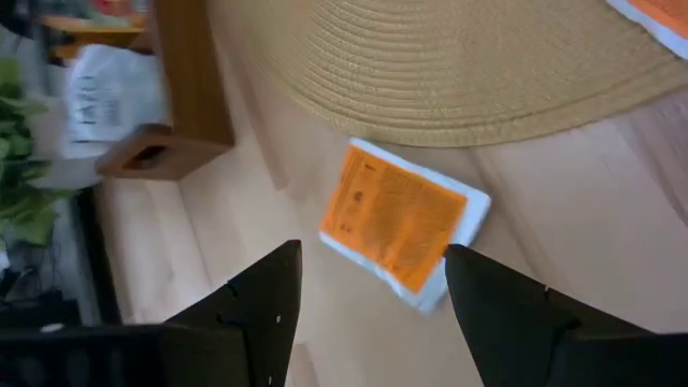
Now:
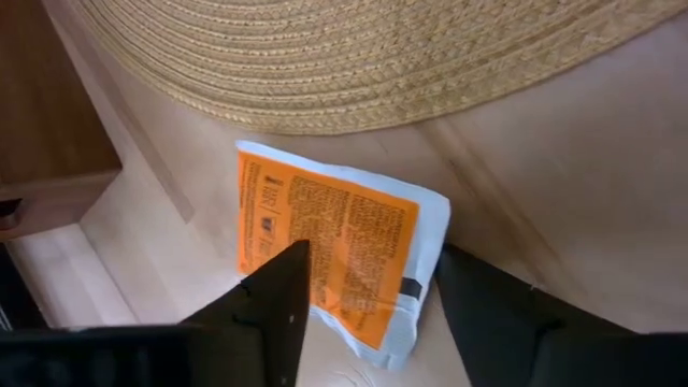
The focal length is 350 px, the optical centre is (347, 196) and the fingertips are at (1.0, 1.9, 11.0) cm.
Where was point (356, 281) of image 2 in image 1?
[412, 244]
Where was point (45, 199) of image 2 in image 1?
[179, 154]
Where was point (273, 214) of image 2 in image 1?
[364, 190]
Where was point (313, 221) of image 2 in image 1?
[392, 199]
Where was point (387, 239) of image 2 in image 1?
[442, 218]
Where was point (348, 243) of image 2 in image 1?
[414, 217]
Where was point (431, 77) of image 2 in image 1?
[479, 122]
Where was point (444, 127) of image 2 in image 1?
[481, 153]
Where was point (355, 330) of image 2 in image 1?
[401, 280]
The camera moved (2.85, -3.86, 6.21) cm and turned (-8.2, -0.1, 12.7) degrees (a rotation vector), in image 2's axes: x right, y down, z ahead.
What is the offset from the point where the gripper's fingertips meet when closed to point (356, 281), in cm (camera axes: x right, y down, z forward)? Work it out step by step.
Match in image 1: (412, 244)
Lens distortion: small
With the camera's turn undone = (412, 244) rotated by (8.2, 0.1, -12.7) degrees = (416, 179)
Disparity in y = 179 - 281 = -102 px
Pixels from centre = 179 - 196 = -17 px
Depth = (focal length * move down - pixels from centre * move ahead) / disparity = (350 * (-3.86) - (-17) * 6.21) / (-102) = (-1351 - (-105.57)) / (-102) = -1245.43 / (-102) = 12.2 cm
Right of the camera = (x - centre x) * depth / focal length = (356 - 347) * 12.2 / 350 = 0.3 cm
Down from the camera = (y - centre y) * depth / focal length = (281 - 196) * 12.2 / 350 = 3.0 cm
Offset = (right, down, depth) - fingertips = (0.3, 3.0, 12.2) - (1.0, 1.9, 11.0) = (-0.7, 1.1, 1.2) cm
Between the fingers? maybe
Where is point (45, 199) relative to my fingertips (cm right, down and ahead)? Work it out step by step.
Match in image 1: (179, 154)
Lens distortion: small
With the camera's turn undone = (179, 154) rotated by (8.2, 0.1, -12.7) degrees = (166, 142)
Disparity in x = 166 - 45 = 121 px
Pixels from centre = 166 - 347 = -181 px
Depth = (focal length * move right - pixels from centre * move ahead) / disparity = (350 * 2.85 - (-181) * 6.21) / 121 = (997.5 - (-1124.01)) / 121 = 2121.51 / 121 = 17.5 cm
Right of the camera ~ -15.3 cm
Down from the camera ~ 0.1 cm
Offset = (right, down, depth) - fingertips = (-15.3, 0.1, 17.5) - (1.0, 1.9, 11.0) = (-16.3, -1.8, 6.5) cm
Between the fingers? no
